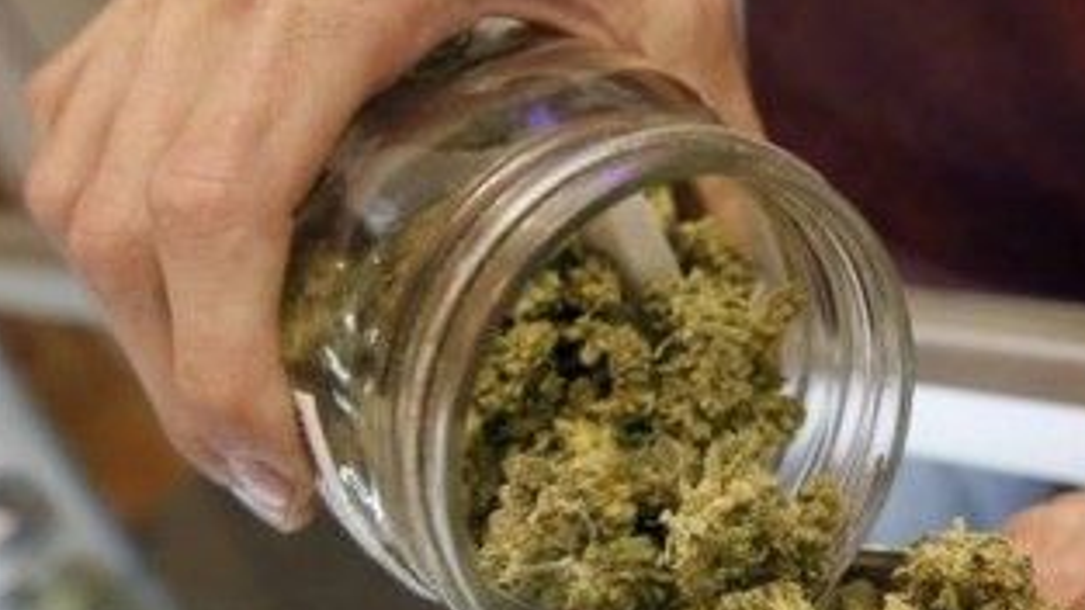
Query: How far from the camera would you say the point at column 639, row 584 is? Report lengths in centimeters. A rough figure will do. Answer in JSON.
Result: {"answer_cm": 34}
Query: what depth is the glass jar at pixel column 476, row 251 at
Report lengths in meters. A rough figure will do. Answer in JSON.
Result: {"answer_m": 0.32}
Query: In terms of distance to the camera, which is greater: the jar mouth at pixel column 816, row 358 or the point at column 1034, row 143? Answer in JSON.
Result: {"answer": "point at column 1034, row 143"}
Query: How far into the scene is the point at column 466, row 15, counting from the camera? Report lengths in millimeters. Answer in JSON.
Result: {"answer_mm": 358}
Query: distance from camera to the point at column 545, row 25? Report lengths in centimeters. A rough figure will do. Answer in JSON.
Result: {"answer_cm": 37}
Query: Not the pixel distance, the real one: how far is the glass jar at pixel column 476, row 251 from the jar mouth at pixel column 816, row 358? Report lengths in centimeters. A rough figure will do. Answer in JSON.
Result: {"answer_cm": 7}
